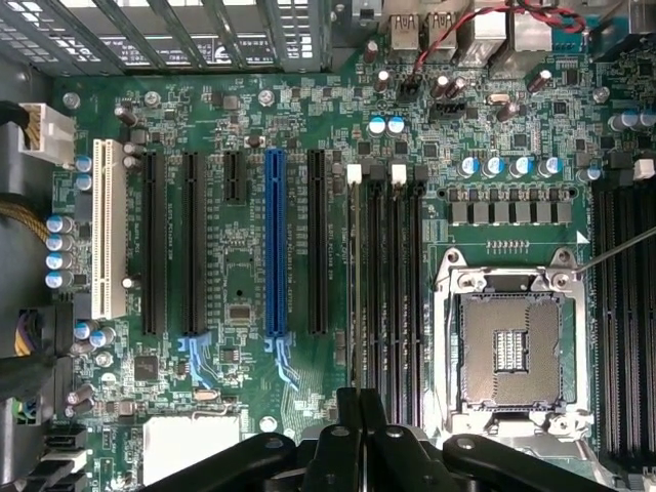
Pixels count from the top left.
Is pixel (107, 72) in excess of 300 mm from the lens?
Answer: no
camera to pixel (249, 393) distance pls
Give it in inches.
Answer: 8.0 in
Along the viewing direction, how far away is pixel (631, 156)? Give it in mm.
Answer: 203 mm
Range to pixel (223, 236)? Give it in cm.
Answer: 20.5 cm
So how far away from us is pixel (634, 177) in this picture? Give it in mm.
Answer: 188 mm
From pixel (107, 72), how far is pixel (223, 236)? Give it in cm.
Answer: 10.3 cm
